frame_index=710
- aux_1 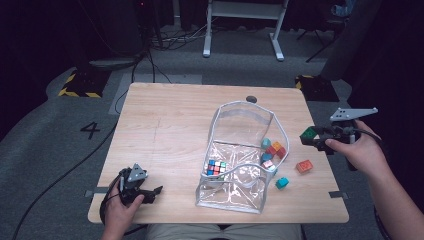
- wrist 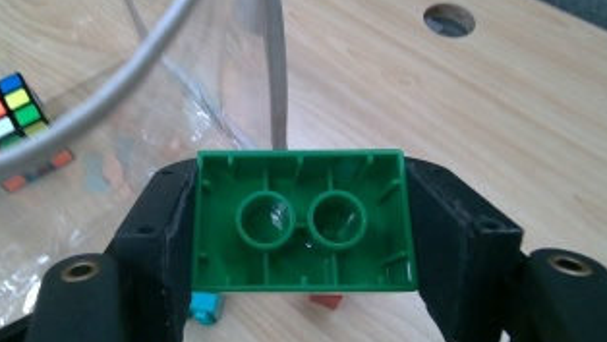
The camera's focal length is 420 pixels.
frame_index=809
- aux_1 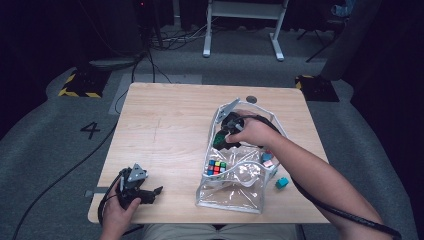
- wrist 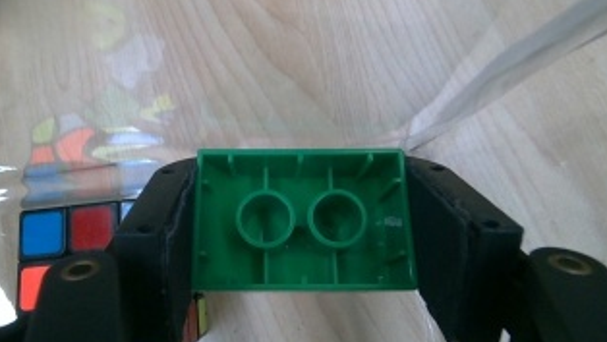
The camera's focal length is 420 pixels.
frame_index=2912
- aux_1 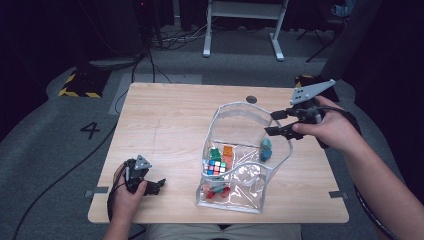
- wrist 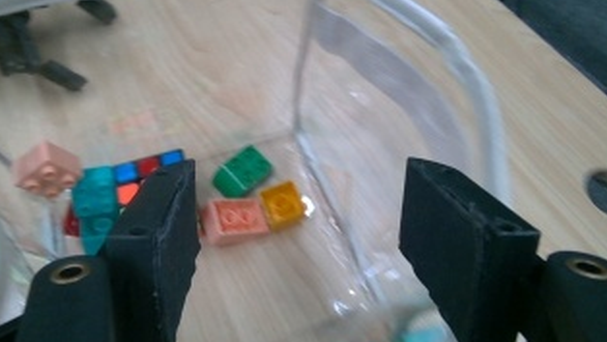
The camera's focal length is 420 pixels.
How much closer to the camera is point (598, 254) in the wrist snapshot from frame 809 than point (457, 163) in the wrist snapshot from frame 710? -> 5 inches
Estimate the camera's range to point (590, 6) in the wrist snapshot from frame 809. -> Roughly 9 inches
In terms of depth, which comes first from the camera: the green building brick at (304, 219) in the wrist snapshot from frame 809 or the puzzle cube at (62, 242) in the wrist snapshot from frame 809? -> The green building brick
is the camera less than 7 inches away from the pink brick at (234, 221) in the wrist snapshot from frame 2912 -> No
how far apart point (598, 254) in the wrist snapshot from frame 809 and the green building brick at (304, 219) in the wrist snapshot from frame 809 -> Roughly 7 inches
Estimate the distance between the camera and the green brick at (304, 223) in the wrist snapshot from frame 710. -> Roughly 4 inches
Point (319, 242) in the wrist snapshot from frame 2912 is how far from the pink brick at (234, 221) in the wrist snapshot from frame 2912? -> Roughly 3 inches
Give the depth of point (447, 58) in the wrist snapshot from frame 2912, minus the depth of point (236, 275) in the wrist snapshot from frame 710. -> 4 inches
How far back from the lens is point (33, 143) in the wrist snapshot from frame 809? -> Roughly 8 inches
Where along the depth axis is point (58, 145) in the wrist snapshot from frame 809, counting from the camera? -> Roughly 8 inches
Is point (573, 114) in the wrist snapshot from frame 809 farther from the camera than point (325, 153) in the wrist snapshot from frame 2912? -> No
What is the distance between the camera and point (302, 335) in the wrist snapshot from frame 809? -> Roughly 8 inches
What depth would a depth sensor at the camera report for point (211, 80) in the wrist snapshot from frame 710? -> Roughly 15 inches
